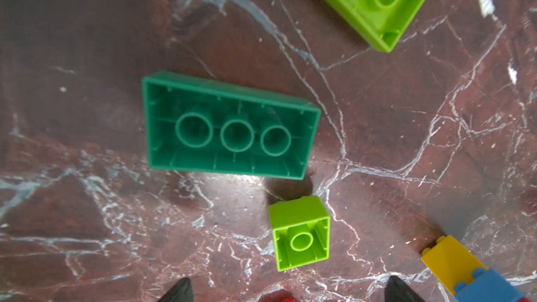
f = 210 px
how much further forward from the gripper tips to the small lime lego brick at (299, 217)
Approximately 1.1 inches
